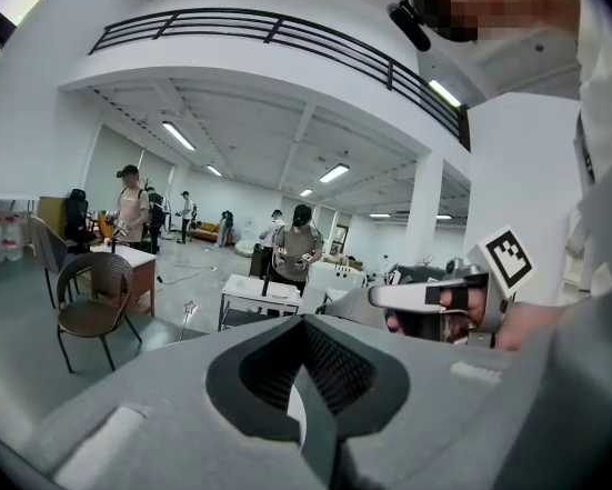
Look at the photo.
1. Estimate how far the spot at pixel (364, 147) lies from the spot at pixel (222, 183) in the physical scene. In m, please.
4.55 m
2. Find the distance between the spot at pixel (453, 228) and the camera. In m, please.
3.80 m
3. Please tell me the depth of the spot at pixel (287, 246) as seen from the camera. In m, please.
1.83 m
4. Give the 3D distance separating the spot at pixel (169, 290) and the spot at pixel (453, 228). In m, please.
6.59 m
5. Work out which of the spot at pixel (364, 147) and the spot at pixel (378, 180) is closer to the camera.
the spot at pixel (364, 147)
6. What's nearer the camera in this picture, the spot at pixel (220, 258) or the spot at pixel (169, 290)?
the spot at pixel (169, 290)
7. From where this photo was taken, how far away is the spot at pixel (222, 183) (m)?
4.96 m
